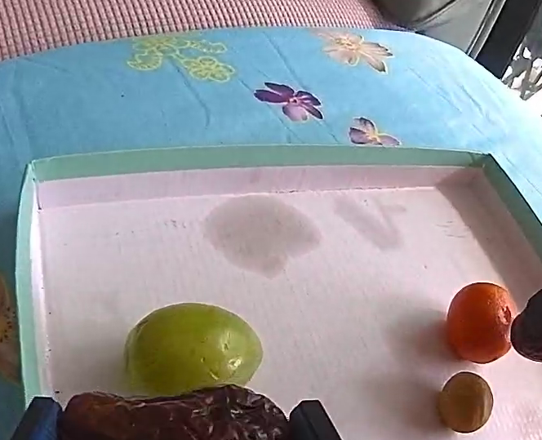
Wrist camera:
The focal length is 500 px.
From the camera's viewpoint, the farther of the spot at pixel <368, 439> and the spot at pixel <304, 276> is the spot at pixel <304, 276>.
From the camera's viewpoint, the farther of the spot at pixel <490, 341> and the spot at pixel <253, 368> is the spot at pixel <490, 341>.
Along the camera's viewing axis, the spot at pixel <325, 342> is 22.2 centimeters out.
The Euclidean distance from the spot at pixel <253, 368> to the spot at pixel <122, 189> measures 11.5 centimeters.
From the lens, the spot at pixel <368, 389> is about 21.1 centimeters away.
